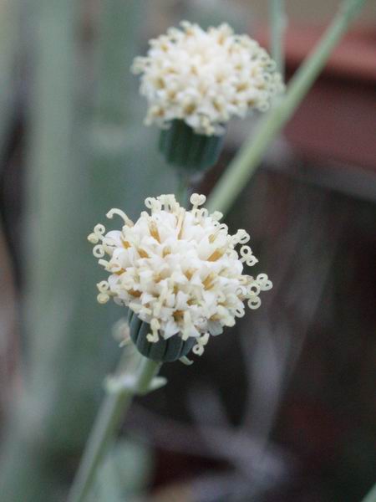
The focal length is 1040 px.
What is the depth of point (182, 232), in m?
0.100
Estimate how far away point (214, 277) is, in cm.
9.8
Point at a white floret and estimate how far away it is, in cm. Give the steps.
Pixel: (178, 269)
Edge pixels: (91, 234), (260, 303)
Span in pixels = √((260 − 91)² + (303 − 234)²) = 183 px
True span ≈ 1.7 cm
Depth = focal length × true span ÷ span in pixels = 1040 × 1.7 ÷ 183 = 9.7 cm
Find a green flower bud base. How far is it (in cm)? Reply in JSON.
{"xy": [159, 346], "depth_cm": 10.0}
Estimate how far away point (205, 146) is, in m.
0.129
